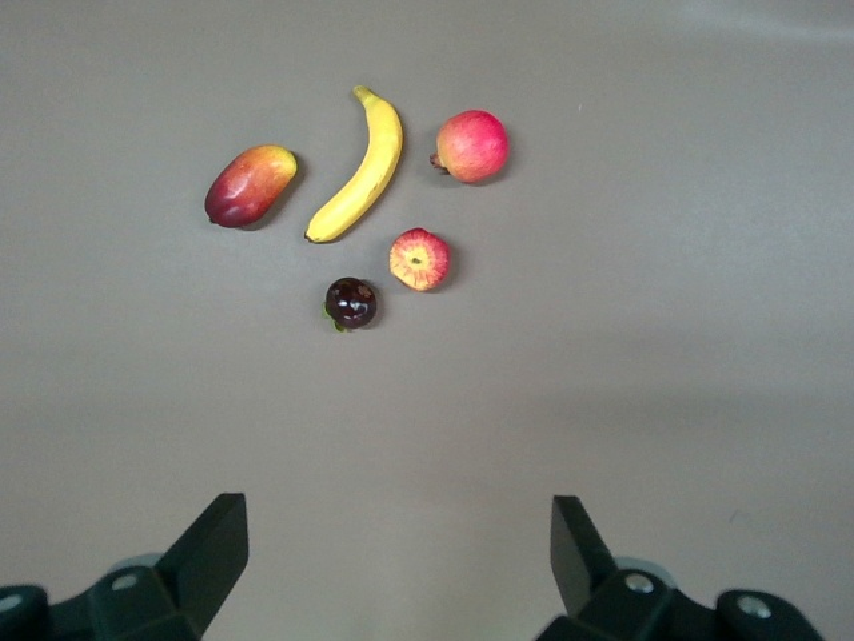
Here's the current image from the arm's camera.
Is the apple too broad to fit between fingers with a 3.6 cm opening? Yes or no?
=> Yes.
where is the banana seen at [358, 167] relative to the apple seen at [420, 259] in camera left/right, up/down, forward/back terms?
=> Left by 7.7 cm, then up by 11.9 cm, then forward by 5.6 cm.
